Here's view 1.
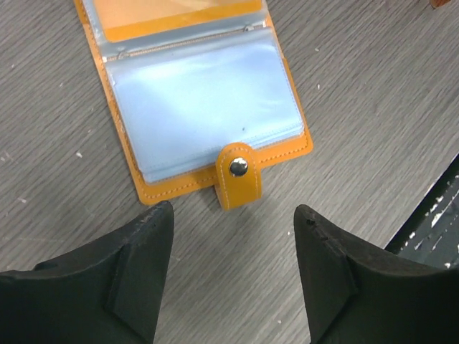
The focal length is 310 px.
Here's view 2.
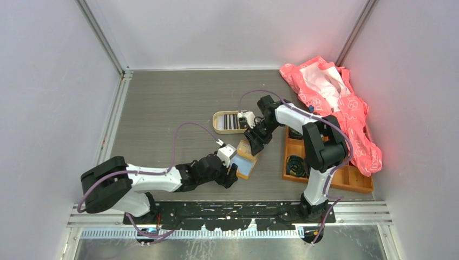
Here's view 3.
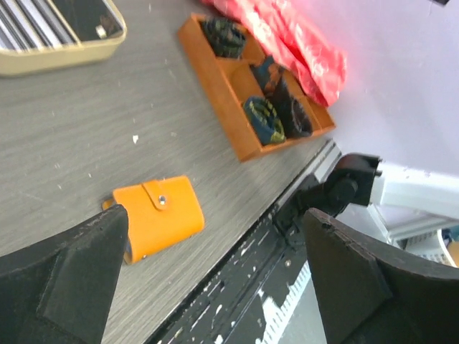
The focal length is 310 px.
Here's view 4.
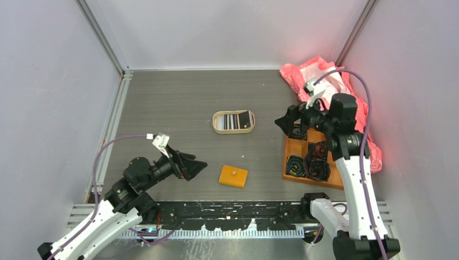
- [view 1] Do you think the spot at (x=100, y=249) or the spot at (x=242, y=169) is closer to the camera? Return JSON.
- {"result": "spot at (x=100, y=249)"}
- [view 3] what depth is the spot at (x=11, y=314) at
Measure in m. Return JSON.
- {"result_m": 0.064}
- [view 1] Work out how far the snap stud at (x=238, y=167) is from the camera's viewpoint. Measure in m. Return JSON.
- {"result_m": 0.151}
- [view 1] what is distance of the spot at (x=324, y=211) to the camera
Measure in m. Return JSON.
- {"result_m": 0.191}
